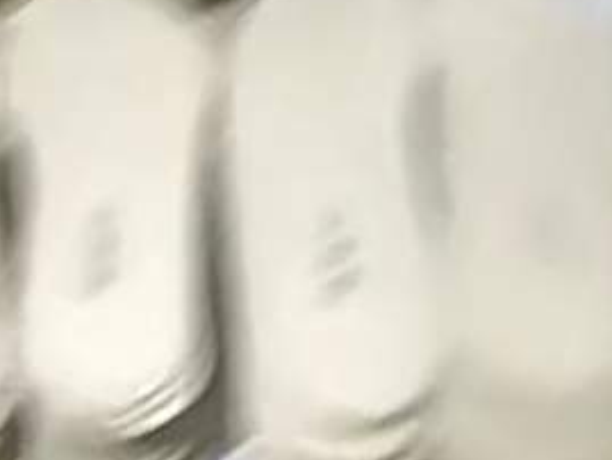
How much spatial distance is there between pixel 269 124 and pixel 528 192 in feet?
0.378

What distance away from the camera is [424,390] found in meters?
0.509

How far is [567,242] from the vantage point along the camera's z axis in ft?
1.726

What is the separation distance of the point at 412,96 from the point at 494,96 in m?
0.034

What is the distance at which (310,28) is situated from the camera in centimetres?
62.5

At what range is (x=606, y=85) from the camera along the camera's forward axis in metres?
0.578

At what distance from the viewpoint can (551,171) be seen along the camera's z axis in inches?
21.58

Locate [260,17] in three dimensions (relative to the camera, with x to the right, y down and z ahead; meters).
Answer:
(-0.020, -0.095, 0.634)

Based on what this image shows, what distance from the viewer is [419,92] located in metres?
0.586

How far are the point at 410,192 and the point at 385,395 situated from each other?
8.4 centimetres

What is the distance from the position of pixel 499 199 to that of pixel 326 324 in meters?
0.083

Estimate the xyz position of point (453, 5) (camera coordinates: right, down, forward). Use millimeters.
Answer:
(66, -99, 630)

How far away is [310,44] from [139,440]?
199mm

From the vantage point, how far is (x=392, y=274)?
1.719 ft

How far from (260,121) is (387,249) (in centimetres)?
9.5

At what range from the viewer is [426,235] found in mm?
535

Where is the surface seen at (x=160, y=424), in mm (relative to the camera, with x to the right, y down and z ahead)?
(-52, 69, 503)

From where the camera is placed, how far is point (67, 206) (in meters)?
0.565
